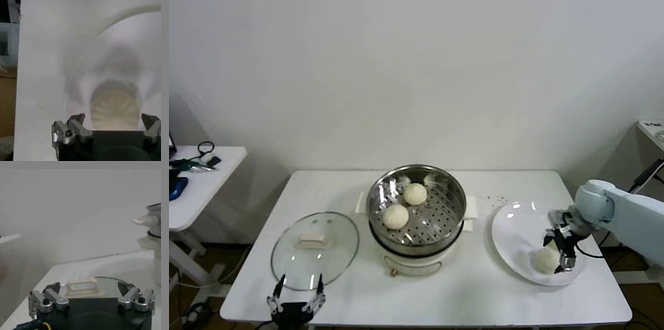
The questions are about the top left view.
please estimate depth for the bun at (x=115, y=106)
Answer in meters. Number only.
0.260
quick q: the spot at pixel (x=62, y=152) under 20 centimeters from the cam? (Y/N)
Y
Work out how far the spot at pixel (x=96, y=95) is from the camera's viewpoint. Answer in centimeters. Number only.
25.8
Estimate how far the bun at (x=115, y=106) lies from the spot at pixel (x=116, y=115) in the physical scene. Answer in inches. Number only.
0.6
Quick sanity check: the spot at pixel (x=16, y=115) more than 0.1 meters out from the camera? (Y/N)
Y
